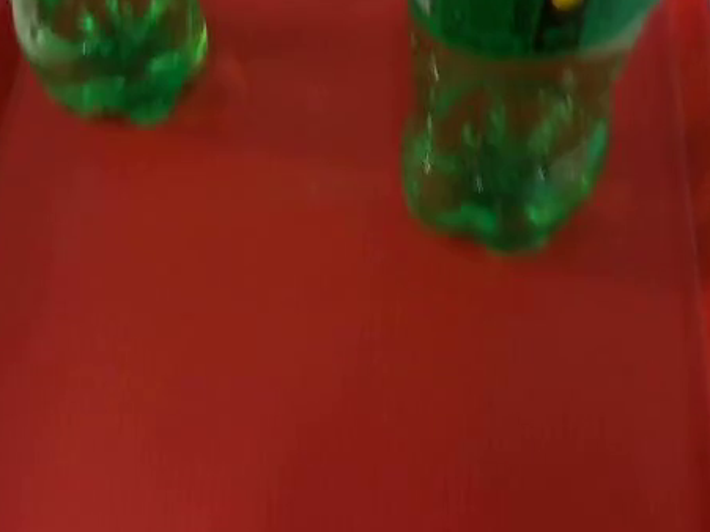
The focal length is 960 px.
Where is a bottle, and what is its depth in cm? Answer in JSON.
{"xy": [112, 38], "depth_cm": 31.8}
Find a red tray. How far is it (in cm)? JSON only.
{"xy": [189, 350], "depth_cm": 30.6}
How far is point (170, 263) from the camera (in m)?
0.321
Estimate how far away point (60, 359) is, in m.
0.308
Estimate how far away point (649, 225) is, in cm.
31.3
